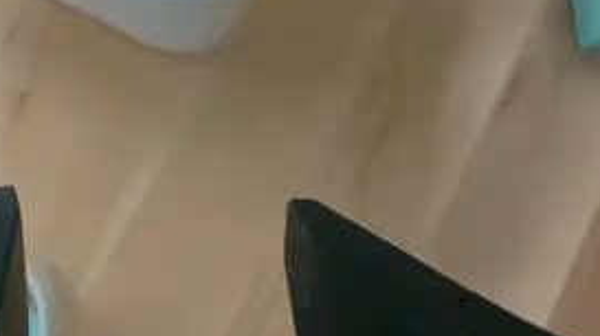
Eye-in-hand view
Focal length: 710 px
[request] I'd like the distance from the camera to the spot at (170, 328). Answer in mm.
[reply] It's about 238 mm away.
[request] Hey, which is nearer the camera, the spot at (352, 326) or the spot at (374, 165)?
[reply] That's the spot at (352, 326).
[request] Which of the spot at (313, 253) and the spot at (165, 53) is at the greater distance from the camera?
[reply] The spot at (165, 53) is deeper.
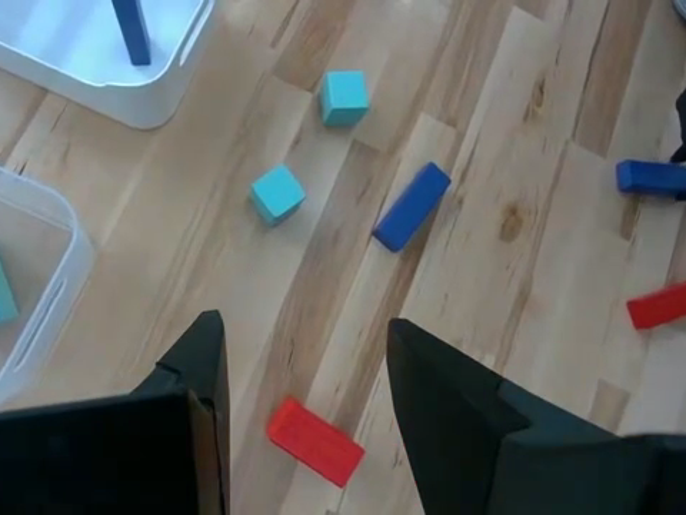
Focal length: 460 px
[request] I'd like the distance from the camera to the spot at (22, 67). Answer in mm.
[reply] It's about 299 mm away.
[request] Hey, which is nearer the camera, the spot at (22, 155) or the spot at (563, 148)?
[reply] That's the spot at (22, 155).
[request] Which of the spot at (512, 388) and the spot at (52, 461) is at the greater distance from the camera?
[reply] The spot at (512, 388) is deeper.
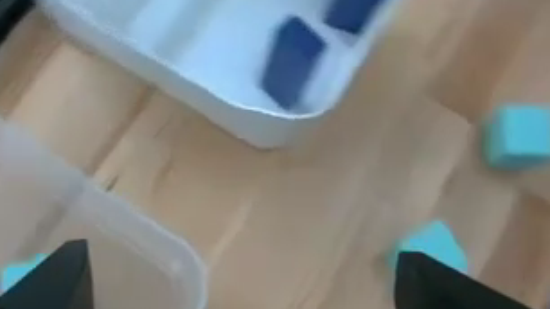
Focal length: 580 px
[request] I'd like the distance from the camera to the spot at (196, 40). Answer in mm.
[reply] It's about 367 mm away.
